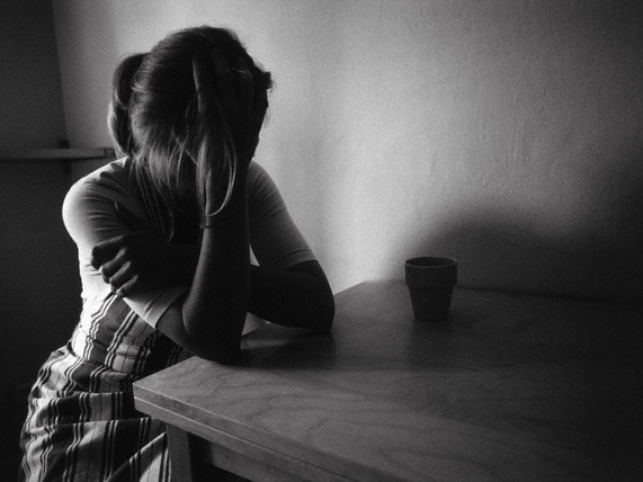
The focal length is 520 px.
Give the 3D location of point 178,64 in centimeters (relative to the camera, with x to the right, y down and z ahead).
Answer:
(-22, -27, 80)

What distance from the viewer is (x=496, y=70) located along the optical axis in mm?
984

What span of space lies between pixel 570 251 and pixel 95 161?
149 cm

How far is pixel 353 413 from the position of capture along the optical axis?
55 cm

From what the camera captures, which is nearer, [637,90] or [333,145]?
[637,90]

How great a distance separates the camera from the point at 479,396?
581 millimetres

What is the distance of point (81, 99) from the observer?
175 cm

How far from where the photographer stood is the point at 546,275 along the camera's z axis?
998 mm

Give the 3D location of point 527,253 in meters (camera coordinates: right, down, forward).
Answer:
(0.40, 0.02, 1.01)

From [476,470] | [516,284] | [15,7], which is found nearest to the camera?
[476,470]

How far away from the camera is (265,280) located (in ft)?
2.73

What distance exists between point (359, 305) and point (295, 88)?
575mm

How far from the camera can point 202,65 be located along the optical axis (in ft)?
2.57

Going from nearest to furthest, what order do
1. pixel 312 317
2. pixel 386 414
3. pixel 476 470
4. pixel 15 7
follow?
pixel 476 470 → pixel 386 414 → pixel 312 317 → pixel 15 7

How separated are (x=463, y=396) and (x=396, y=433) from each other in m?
0.11

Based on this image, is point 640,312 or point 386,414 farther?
point 640,312

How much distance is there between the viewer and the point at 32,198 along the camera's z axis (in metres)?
1.76

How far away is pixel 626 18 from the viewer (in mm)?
864

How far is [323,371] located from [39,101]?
5.22ft

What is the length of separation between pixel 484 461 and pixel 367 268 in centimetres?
78

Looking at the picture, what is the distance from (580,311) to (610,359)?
220 mm

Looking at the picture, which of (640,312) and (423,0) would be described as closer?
(640,312)

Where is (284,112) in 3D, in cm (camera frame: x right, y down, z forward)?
(-9, -31, 127)
